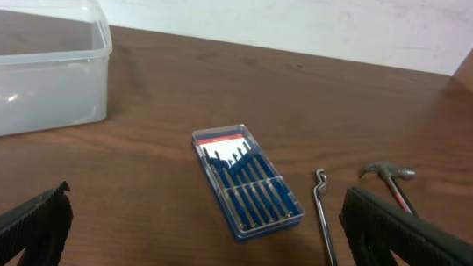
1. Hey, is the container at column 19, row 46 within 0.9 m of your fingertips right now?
Yes.
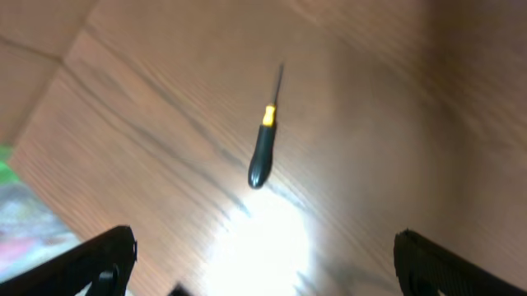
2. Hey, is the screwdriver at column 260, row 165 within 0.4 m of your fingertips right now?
Yes.
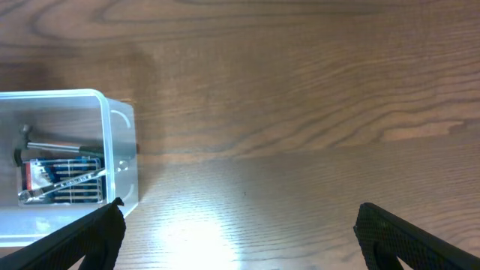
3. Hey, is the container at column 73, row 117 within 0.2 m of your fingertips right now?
No.
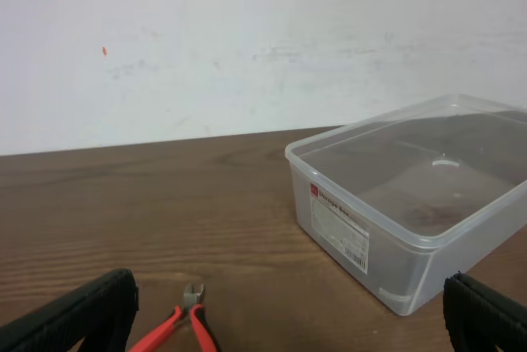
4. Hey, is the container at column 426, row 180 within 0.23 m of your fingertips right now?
No.
